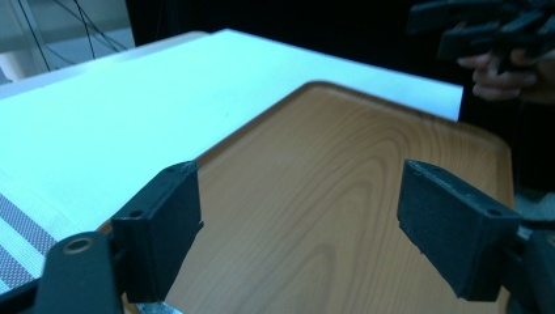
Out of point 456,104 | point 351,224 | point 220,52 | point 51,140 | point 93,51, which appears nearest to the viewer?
point 351,224

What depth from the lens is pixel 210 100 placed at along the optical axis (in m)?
0.399

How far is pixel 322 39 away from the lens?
917 mm

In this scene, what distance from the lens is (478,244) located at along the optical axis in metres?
0.068

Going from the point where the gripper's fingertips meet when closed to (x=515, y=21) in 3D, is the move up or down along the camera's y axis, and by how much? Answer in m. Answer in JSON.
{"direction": "up", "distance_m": 0.123}

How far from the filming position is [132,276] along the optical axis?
68 mm

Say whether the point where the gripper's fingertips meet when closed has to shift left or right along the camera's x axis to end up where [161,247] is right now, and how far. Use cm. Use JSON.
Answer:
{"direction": "left", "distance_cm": 3.8}

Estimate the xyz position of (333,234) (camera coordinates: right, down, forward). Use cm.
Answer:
(4.5, 6.3, 22.9)

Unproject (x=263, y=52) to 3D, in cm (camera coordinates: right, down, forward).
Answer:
(-2.8, -20.8, 56.7)

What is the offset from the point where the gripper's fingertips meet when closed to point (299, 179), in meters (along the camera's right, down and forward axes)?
(0.011, 0.015, 0.164)

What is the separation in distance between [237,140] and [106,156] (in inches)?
5.29

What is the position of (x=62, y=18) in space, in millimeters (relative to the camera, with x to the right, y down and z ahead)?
(-1104, -708, 1443)

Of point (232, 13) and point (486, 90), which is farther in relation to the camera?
point (232, 13)

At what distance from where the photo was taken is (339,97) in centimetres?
42.6

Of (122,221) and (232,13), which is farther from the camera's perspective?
(232,13)

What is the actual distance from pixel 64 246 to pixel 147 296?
2.2cm

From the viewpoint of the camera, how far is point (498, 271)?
0.069 meters

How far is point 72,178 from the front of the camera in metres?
0.261

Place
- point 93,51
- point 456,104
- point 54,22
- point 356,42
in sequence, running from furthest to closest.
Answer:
point 93,51 > point 54,22 > point 356,42 > point 456,104

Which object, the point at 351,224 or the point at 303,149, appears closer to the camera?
the point at 351,224

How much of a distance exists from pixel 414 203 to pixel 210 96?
36.0 centimetres

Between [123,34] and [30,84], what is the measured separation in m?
1.559

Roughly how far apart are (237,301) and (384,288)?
10.1 centimetres

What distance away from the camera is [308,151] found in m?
0.316

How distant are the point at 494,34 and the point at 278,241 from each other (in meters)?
0.245

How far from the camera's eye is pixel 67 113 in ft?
1.132

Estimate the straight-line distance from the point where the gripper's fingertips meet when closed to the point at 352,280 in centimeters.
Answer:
12.5
